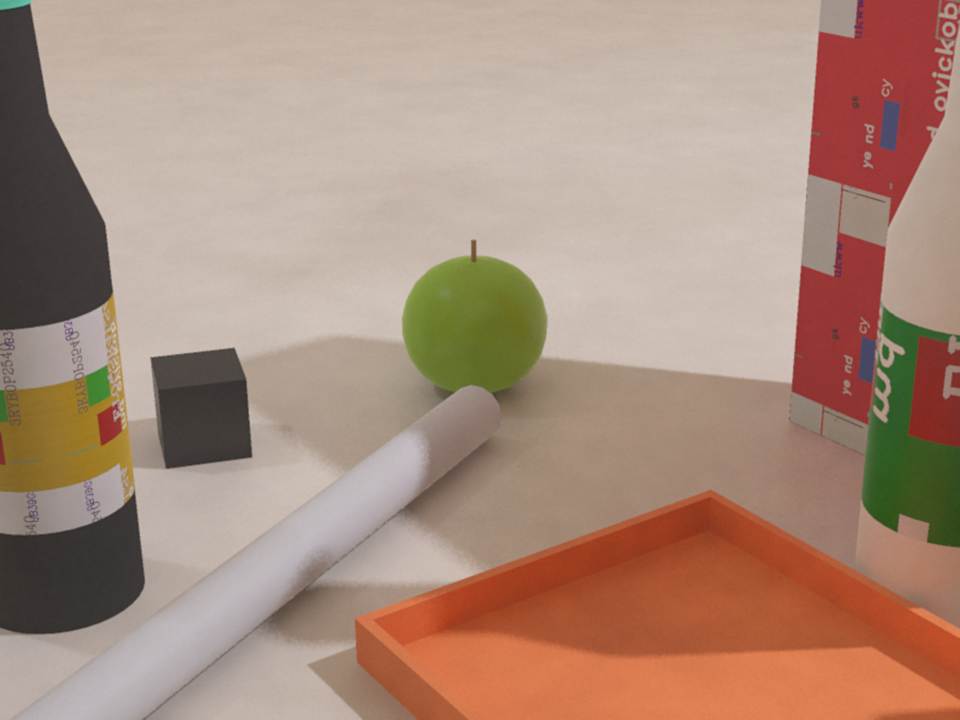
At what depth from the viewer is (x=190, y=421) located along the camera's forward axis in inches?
25.40

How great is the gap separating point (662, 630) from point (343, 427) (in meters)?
0.214

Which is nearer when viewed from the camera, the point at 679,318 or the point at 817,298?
the point at 817,298

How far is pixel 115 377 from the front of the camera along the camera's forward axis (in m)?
0.522

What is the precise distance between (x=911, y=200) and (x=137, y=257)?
1.792 ft

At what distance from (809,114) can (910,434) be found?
767 millimetres

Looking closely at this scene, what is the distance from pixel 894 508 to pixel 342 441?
25.9cm

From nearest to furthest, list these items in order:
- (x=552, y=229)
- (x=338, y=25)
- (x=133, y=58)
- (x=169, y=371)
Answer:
(x=169, y=371) < (x=552, y=229) < (x=133, y=58) < (x=338, y=25)

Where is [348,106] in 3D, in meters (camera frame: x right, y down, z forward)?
(-0.110, -0.211, 1.263)

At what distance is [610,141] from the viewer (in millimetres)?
1149

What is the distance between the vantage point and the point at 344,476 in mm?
589

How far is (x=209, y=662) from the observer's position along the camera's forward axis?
1.646 ft

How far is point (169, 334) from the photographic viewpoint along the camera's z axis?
79.4 centimetres

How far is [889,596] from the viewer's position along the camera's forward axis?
517mm

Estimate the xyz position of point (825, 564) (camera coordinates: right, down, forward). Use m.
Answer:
(0.123, 0.073, 0.539)

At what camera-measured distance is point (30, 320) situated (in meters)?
0.489

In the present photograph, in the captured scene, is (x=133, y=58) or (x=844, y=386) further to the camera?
(x=133, y=58)
